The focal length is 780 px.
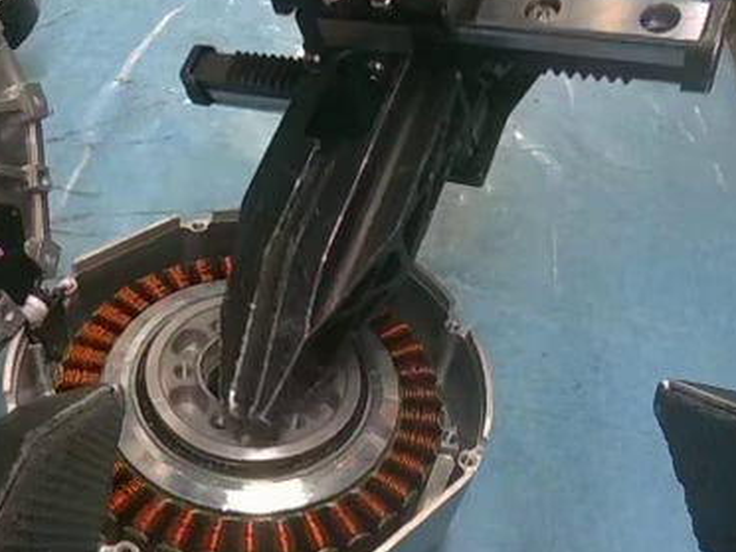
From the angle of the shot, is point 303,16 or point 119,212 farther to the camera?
point 119,212

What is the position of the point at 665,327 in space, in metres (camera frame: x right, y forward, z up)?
(0.084, 0.226, -0.015)

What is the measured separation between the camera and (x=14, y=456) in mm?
71

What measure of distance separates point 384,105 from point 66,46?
19.3cm

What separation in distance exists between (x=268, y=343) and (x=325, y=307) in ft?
0.036

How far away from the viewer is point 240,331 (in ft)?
0.419

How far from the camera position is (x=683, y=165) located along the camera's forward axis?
0.287 m

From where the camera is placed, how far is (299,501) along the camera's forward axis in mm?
120

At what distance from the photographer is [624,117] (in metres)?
0.304

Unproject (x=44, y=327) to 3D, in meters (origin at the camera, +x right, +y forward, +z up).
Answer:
(-0.055, 0.129, -0.009)

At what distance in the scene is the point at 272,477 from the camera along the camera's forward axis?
0.401 feet

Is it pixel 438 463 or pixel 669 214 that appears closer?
pixel 438 463

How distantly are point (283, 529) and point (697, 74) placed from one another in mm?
91

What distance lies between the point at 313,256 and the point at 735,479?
6.9cm

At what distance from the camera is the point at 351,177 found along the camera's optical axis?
130 millimetres

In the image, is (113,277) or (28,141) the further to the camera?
(113,277)

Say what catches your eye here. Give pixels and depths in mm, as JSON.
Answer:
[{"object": "motor housing", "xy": [283, 434], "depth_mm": 127}]

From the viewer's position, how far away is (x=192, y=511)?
0.117 m
